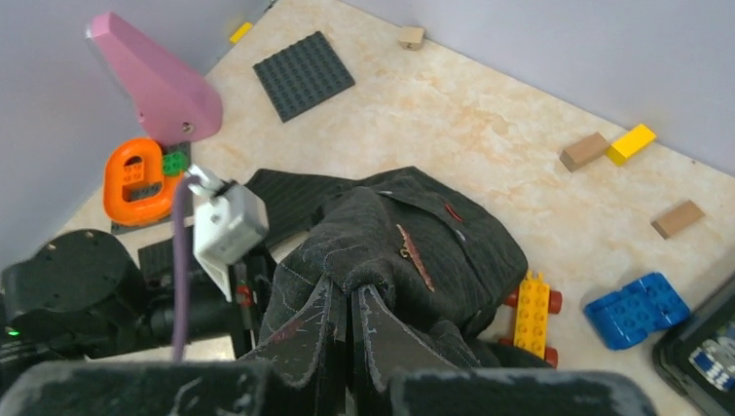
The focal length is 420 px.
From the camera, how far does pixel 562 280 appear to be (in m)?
0.500

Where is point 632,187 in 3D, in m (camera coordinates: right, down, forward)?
(0.332, -0.026, 0.532)

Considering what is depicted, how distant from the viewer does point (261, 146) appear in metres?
0.641

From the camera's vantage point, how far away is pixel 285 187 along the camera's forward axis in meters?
0.601

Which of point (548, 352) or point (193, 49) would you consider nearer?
point (548, 352)

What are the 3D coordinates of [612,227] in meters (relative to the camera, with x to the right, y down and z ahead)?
(0.299, 0.024, 0.516)

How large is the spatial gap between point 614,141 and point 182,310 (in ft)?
1.811

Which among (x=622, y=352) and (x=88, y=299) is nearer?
(x=88, y=299)

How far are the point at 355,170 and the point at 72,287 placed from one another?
0.401m

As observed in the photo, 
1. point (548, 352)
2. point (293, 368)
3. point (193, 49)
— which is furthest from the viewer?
point (193, 49)

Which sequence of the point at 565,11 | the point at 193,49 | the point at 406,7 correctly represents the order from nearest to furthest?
the point at 565,11
the point at 406,7
the point at 193,49

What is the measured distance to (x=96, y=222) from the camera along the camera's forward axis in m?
0.633

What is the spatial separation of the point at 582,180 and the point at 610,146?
0.053 meters

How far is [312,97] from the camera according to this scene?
0.656m

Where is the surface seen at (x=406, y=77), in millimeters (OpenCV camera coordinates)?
(59, -199, 650)

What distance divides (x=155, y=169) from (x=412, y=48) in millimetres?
435

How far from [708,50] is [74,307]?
59.1 centimetres

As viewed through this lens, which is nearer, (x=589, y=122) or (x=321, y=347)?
(x=321, y=347)

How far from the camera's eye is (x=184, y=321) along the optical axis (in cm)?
30.7

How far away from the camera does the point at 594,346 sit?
0.467 meters

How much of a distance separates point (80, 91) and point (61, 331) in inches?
19.61

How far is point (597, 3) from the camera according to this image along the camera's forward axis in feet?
1.521

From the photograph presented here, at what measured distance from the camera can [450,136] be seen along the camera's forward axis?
1.963 feet
